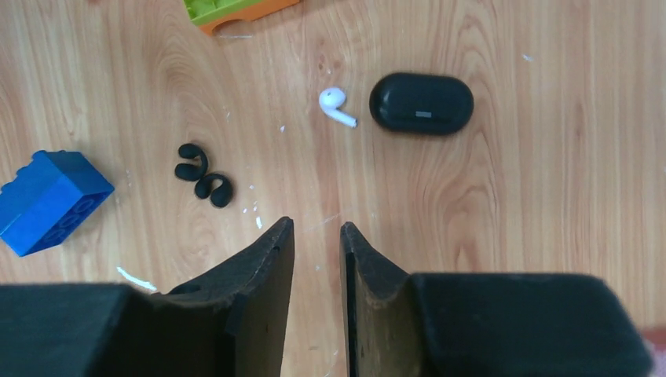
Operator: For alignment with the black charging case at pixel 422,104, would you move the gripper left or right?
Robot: right
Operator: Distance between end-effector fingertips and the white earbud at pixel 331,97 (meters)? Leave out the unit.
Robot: 0.109
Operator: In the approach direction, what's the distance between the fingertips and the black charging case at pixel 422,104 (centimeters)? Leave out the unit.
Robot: 9.4
